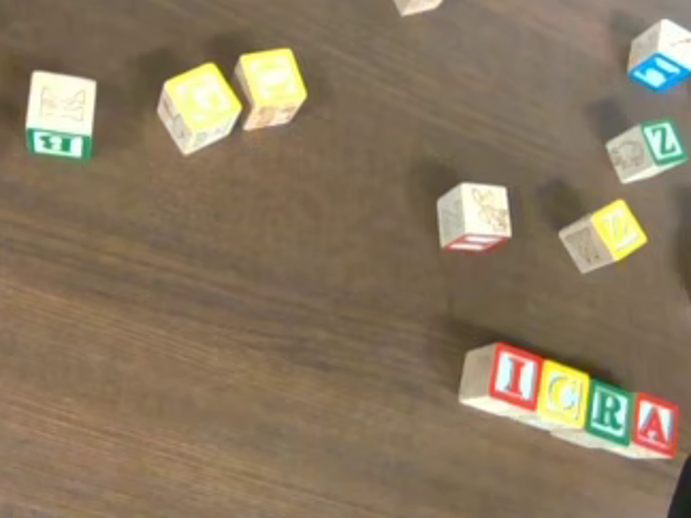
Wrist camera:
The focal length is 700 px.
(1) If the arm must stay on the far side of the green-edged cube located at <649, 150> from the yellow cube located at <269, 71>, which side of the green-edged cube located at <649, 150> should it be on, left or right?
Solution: Right.
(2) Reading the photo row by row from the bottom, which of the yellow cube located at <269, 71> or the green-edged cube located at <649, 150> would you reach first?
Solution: The green-edged cube.
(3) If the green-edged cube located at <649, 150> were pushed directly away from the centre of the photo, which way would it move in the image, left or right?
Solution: Right.
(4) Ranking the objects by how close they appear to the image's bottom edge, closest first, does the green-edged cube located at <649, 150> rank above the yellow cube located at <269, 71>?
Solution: Yes.
